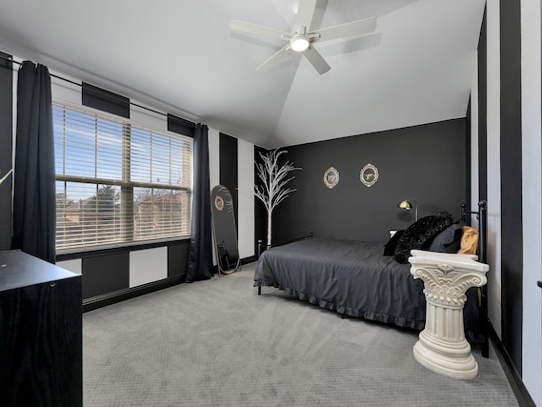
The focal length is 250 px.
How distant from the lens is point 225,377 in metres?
1.65

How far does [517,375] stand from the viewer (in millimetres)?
1523

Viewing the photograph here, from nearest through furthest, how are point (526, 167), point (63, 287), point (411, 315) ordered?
point (63, 287), point (526, 167), point (411, 315)

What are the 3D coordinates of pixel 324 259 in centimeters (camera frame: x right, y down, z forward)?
(60, 64, 281)

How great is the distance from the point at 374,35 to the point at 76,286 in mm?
3497

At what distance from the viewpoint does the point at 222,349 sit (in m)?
1.97

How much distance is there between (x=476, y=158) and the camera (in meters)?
2.90

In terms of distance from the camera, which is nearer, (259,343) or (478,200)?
(259,343)

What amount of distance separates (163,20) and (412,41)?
267 centimetres

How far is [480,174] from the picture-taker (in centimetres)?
265

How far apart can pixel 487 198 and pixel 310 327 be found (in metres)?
2.07

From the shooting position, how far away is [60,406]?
781 mm

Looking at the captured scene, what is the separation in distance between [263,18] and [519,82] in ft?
7.33

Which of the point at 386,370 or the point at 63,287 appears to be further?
the point at 386,370

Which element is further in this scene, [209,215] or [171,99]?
[209,215]

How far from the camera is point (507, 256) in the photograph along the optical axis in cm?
180

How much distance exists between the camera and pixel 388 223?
4307 millimetres

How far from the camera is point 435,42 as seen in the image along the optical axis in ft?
9.18

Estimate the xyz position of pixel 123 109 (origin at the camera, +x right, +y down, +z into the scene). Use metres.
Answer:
(-1.88, -1.20, 3.04)

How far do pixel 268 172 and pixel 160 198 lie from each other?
2543 mm

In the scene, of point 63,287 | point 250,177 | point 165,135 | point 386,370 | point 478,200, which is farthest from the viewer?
point 250,177

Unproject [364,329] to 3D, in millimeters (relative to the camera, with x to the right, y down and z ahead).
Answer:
(886, 1199, 2370)

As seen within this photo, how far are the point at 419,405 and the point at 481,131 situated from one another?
8.52ft
